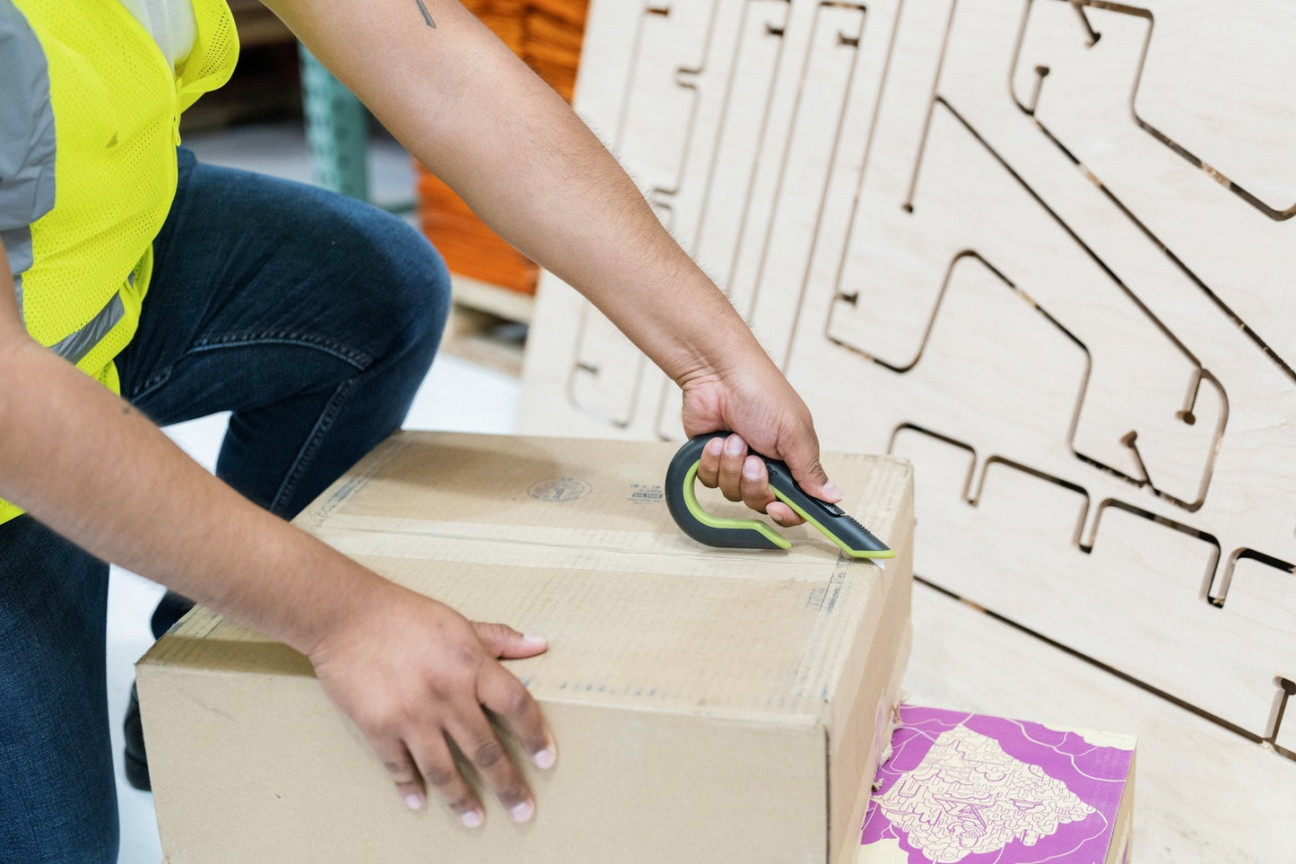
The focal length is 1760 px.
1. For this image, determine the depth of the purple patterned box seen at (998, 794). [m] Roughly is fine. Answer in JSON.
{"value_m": 1.3}
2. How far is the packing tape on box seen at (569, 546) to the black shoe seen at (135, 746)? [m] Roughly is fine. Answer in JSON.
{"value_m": 0.5}
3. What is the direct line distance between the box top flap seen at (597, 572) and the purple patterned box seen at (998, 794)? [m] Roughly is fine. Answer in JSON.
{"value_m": 0.3}
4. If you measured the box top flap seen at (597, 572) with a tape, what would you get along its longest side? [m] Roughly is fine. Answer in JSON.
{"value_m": 0.5}
